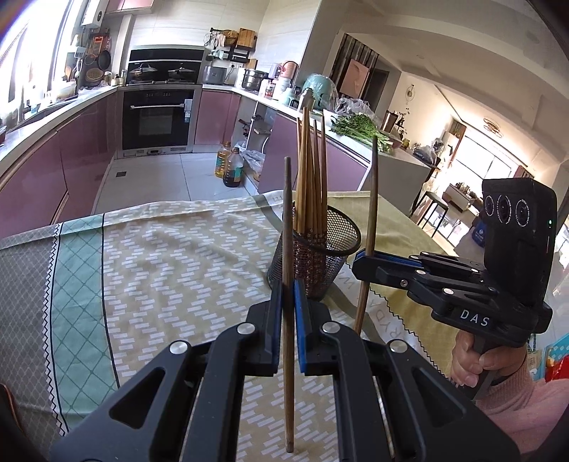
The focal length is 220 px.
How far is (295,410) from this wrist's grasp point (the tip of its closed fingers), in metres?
0.132

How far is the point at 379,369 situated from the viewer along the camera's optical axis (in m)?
0.063

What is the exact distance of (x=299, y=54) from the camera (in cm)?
137.9

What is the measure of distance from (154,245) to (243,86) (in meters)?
2.062

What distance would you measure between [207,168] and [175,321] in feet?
6.454

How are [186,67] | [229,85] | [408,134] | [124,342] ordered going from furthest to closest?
[408,134], [229,85], [186,67], [124,342]

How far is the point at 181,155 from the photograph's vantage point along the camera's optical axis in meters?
2.013

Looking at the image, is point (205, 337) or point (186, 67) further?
point (186, 67)

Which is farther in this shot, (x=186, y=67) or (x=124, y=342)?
(x=186, y=67)

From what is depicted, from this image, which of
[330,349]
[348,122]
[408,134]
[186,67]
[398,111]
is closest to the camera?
[330,349]

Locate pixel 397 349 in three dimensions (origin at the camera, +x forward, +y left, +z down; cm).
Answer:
(6.1, -3.9, 4.2)

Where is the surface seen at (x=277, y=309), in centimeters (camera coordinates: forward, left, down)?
(9.2, 0.4, 3.5)

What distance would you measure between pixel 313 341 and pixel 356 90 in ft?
13.093

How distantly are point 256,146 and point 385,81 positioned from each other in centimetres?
351.1

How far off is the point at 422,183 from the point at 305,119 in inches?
45.46

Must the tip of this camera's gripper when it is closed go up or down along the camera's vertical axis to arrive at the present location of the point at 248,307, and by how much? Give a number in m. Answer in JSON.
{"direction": "down", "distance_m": 0.050}

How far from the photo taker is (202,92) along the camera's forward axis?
5.632 ft

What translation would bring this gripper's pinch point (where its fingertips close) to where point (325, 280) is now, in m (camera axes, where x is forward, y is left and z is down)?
(0.099, -0.042, 0.020)

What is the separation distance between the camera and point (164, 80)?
155.6 centimetres

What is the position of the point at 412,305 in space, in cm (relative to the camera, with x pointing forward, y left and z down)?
(28.9, -19.7, 11.8)

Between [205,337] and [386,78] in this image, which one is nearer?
[205,337]

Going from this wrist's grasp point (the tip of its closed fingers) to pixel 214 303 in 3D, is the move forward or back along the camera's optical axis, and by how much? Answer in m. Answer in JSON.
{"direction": "forward", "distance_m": 0.089}

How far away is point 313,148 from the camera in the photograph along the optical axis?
241 millimetres

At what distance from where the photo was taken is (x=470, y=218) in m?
3.617

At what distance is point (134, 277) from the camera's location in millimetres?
205

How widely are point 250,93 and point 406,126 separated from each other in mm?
4069

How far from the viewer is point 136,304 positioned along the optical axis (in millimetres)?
183
